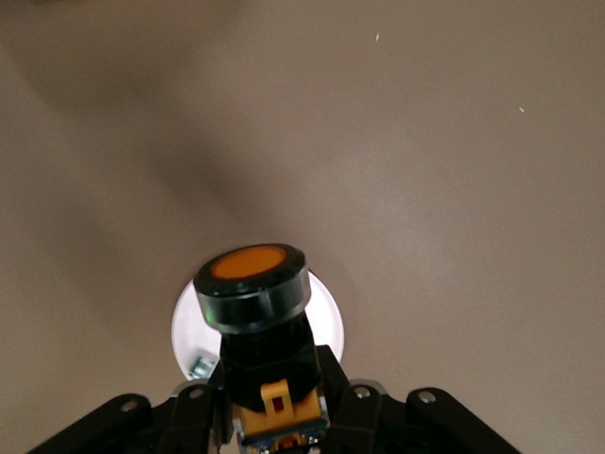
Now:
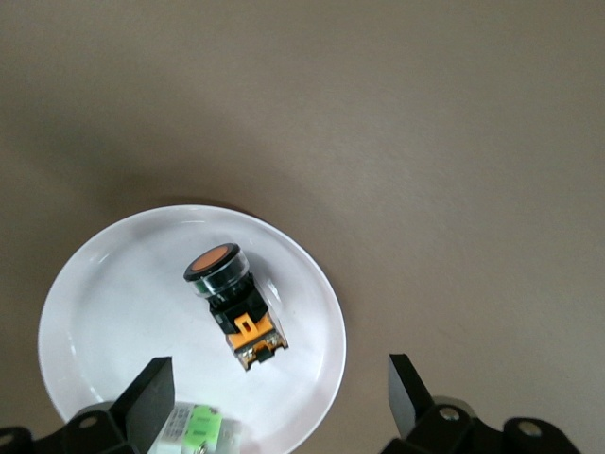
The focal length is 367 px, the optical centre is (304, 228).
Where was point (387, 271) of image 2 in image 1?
[375, 327]
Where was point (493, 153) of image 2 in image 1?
[456, 281]
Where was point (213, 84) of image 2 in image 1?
[314, 198]
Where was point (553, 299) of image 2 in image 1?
[470, 377]
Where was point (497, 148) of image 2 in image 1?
[459, 278]
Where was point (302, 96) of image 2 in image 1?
[359, 219]
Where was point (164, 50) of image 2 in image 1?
[295, 174]
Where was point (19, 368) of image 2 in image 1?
[155, 313]
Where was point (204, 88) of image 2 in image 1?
[309, 199]
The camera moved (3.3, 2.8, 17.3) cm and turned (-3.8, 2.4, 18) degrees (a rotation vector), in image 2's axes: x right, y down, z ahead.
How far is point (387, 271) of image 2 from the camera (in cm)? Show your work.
In image 1: (375, 327)
Lens distortion: small
With the camera's turn undone = (375, 327) rotated by (3.8, -2.4, -18) degrees = (381, 277)
Shift in x = 381 − 387 = -6 px, too small to triangulate
Depth by eye ≈ 24.2 cm
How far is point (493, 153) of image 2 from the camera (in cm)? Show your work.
In image 1: (456, 281)
Lens distortion: small
With the camera's turn undone = (456, 281) rotated by (3.8, -2.4, -18) degrees = (443, 210)
Shift in y = 210 − 153 = 57 px
Pixels from centre = 210 − 228 = -18 px
Depth = (focal length × move down − pixels from centre × move ahead) ÷ shift = (367 × 2.8 − (-18) × 17.3) ÷ 57 = (1027.6 − (-311.4)) ÷ 57 = 1339 ÷ 57 = 23.5 cm
